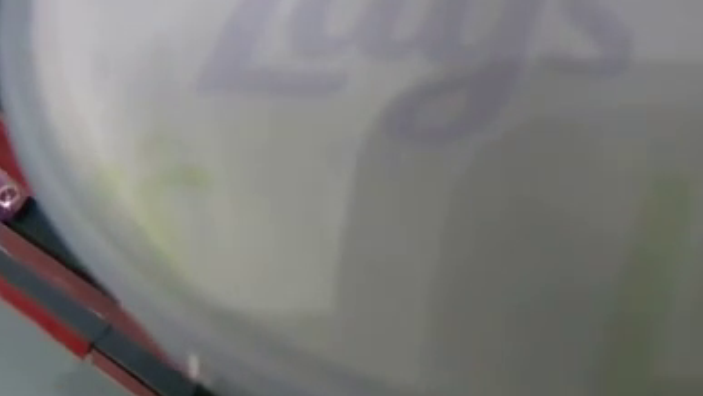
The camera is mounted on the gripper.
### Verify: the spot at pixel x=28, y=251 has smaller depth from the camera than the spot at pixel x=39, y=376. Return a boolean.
true

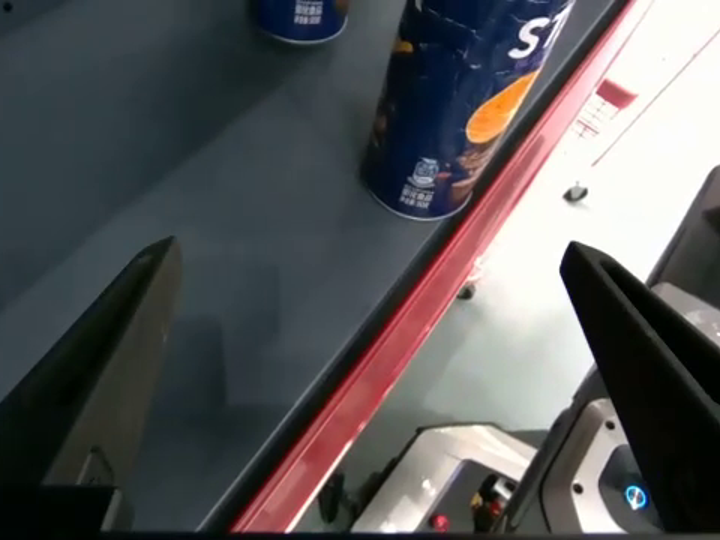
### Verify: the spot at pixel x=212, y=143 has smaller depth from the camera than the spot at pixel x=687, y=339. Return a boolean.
false

